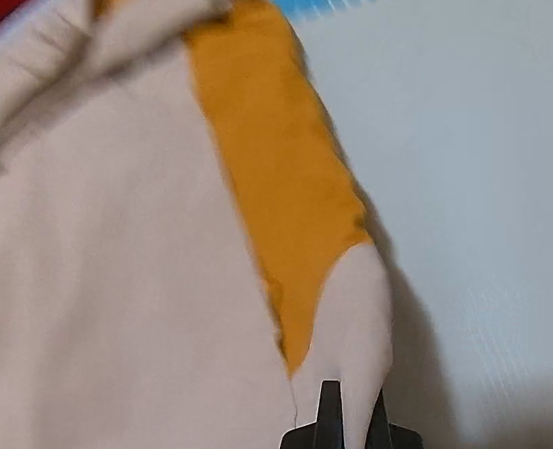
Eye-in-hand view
| distance from camera to pixel (42, 404) | 245 mm |
| pixel (65, 184) / pixel (422, 428) distance | 322 mm |
| pixel (26, 161) behind pixel (424, 5) (depth) | 67 mm |
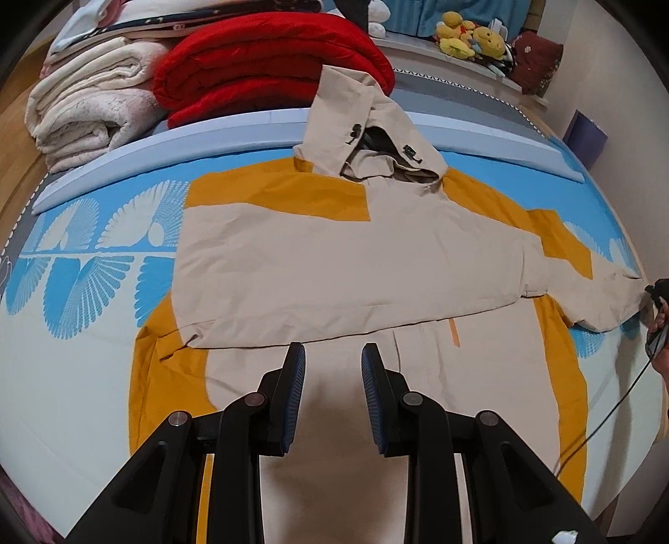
| distance from camera to pixel (353, 300) | 275 mm |
| pixel (264, 236) / pixel (141, 370) distance | 216 mm |
| pixel (242, 141) behind pixel (227, 228) (depth) | 119 mm |
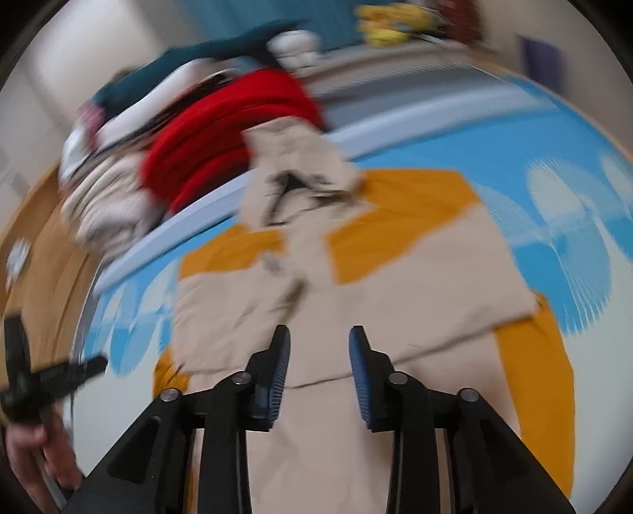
| distance from camera to pixel (494, 293) | 226 mm |
| pixel (225, 227) / pixel (494, 293) distance | 525 mm |
| pixel (225, 227) behind pixel (204, 303) (depth) | 151 mm |
